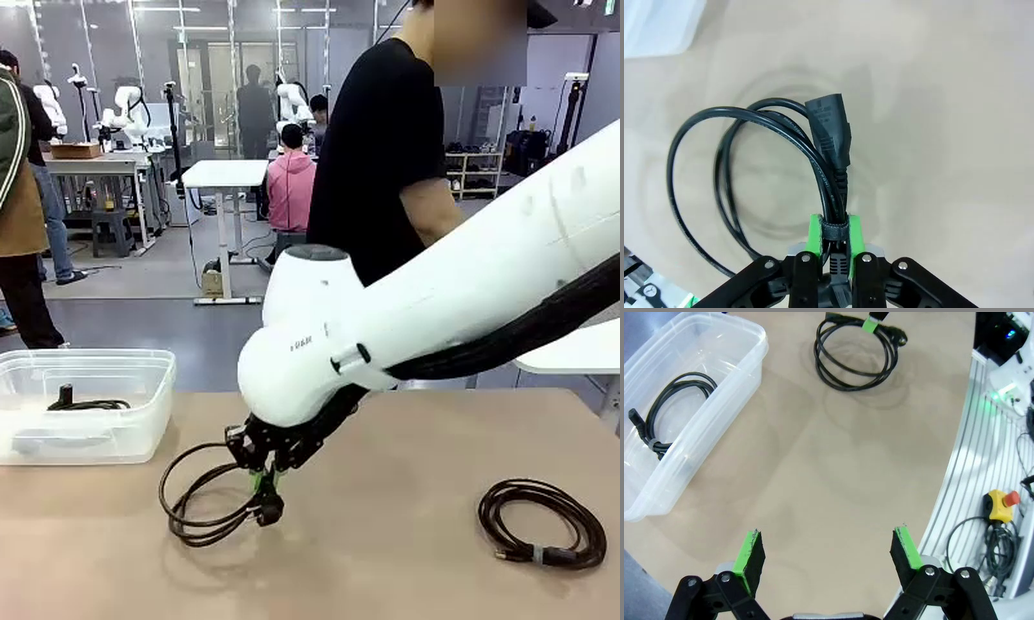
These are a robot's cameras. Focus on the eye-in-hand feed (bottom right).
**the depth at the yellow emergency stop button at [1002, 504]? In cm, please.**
49.2 cm

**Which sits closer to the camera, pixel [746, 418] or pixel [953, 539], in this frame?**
Pixel [746, 418]

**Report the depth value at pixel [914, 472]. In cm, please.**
38.5 cm

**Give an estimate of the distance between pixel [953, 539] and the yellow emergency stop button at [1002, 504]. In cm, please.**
17.2 cm

